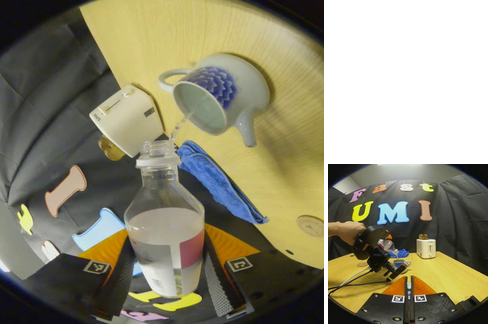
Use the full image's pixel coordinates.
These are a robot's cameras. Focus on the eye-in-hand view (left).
A string stretched from pixel (x=152, y=261) to pixel (x=258, y=247) would measure 68.6 centimeters.
Of pixel (x=166, y=223) and pixel (x=242, y=165), the shallower in depth is pixel (x=166, y=223).
The distance from the camera to pixel (x=133, y=89) exceeds that to pixel (x=251, y=164) by 9.5 centimeters.
The segment joining pixel (x=251, y=164) and pixel (x=133, y=89) has a length of 35.8 centimeters.
In the comparison between pixel (x=152, y=261) and pixel (x=258, y=247), the closer to the camera is pixel (x=152, y=261).
From the lens, pixel (x=273, y=178) is about 21.2 centimeters away.
The straight-line distance between pixel (x=273, y=178) and pixel (x=242, y=165) is 8.1 centimeters.
